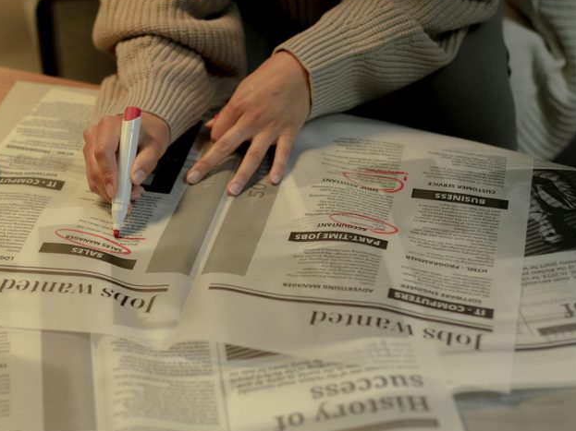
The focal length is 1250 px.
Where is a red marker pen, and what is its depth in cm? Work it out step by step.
Location: (125, 165)
Edge pixels: (116, 237), (132, 107)
Apparent size = sqrt((132 - 116)^2 + (237 - 107)^2) = 131 px
True size: about 11.3 cm
Distance = focal length * true size / apparent size = 1250 * 11.3 / 131 = 107.8 cm
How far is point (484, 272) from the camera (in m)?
0.980
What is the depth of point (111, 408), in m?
0.888
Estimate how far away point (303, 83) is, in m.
1.151
